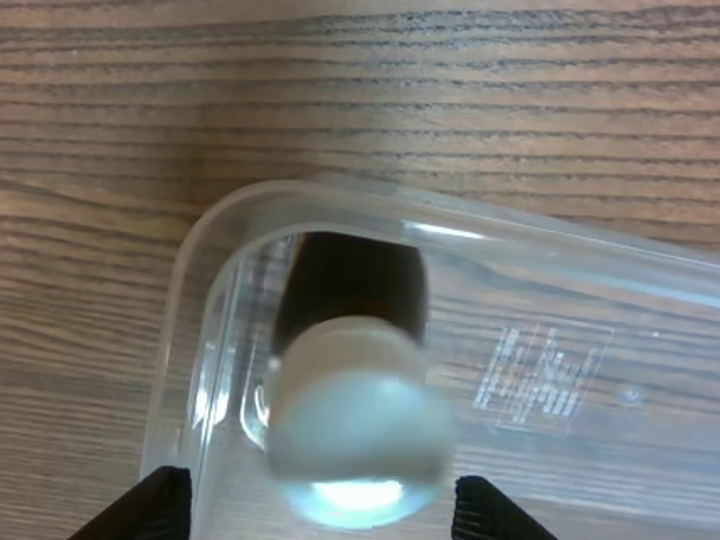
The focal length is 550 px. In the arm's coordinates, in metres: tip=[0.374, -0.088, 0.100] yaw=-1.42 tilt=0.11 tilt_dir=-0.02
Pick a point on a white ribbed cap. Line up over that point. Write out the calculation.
White ribbed cap: pixel (342, 485)
Going straight down, the gripper lands at: (313, 297)
Offset right in the image ~ 0.007 m
Offset up in the image ~ -0.022 m
Image right, in the arm's axes = (cos(yaw), sin(yaw)) = (cos(-1.42), sin(-1.42)) = (0.150, -0.989)
Image up, in the arm's axes = (-sin(yaw), cos(yaw)) = (0.989, 0.150)
Move = offset right * image right + offset up * image up = 0.007 * (0.150, -0.989) + (-0.022) * (0.989, 0.150) = (-0.021, -0.010) m
New position = tip + move = (0.374, -0.088) + (-0.021, -0.010) = (0.353, -0.098) m
Length of the move = sqrt((-0.021)**2 + (-0.010)**2) = 0.023 m
Already lined up (within 0.02 m)? 0.023 >= 0.02, so no
